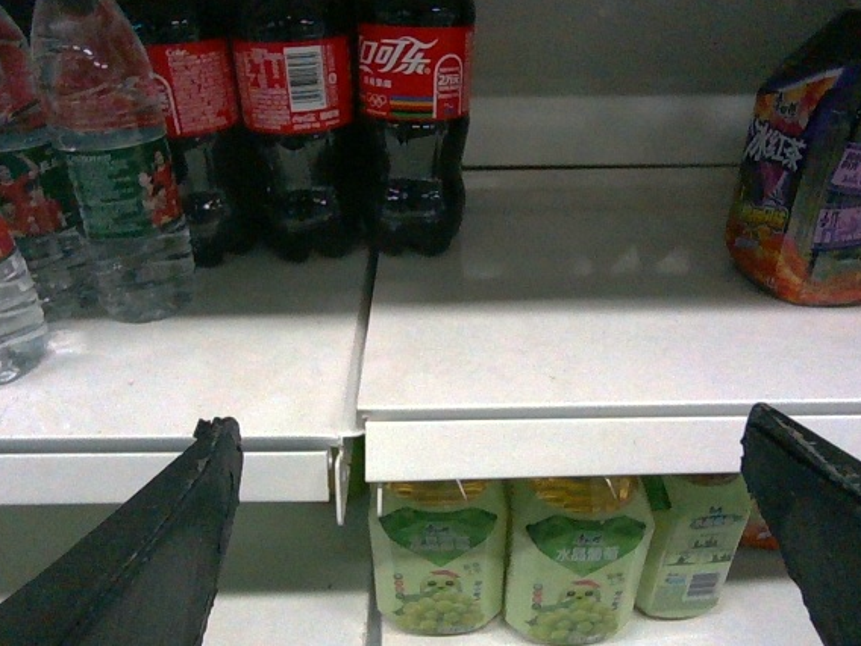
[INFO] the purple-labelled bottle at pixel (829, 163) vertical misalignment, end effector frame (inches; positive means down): 1.5
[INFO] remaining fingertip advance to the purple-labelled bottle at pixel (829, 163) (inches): 10.5
